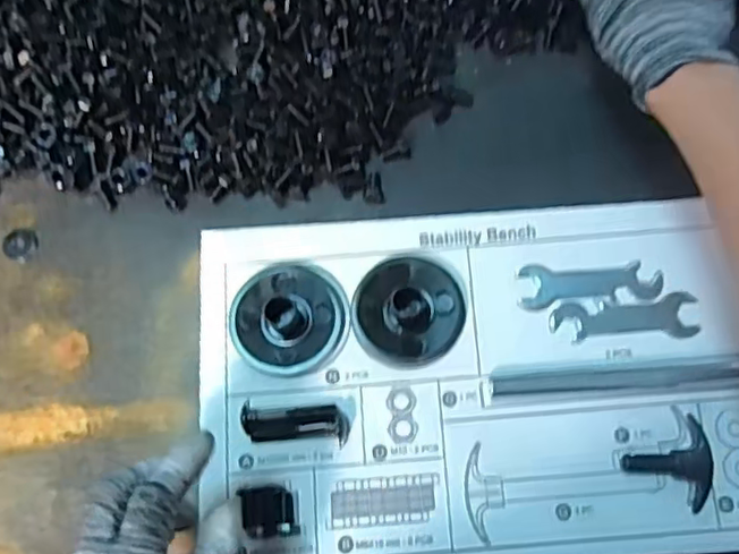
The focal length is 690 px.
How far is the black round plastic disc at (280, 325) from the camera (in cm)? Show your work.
Opposite edges: (229, 315), (346, 315)
True size ~ 7.5 cm
Size in pixels = 346 - 229 = 117 px
Distance from the camera = focal length * true size / size in pixels = 690 * 7.5 / 117 = 44.2 cm
